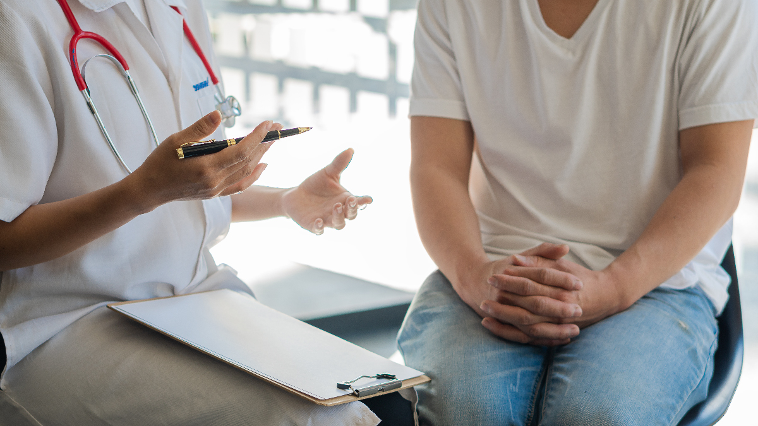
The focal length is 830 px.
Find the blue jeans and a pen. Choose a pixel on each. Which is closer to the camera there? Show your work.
Blue jeans: pixel (566, 376), depth ≈ 92.6 cm
Pen: pixel (228, 142), depth ≈ 84.0 cm
Depths: 84.0 < 92.6
Answer: pen
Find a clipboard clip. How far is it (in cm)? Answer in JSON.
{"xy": [372, 387], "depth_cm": 84.2}
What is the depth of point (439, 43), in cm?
116.4
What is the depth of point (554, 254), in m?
0.994
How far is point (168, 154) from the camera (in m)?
0.824
